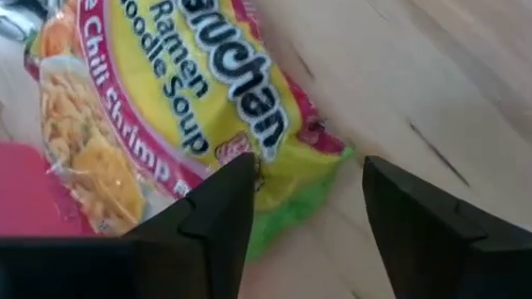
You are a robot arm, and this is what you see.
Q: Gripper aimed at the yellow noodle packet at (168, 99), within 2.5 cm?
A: no
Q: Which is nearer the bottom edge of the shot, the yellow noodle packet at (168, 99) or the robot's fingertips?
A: the robot's fingertips
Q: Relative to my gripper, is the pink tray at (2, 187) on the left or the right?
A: left
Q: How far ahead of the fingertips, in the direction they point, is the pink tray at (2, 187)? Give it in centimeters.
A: approximately 5 cm
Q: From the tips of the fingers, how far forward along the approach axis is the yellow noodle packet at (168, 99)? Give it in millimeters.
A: approximately 16 mm
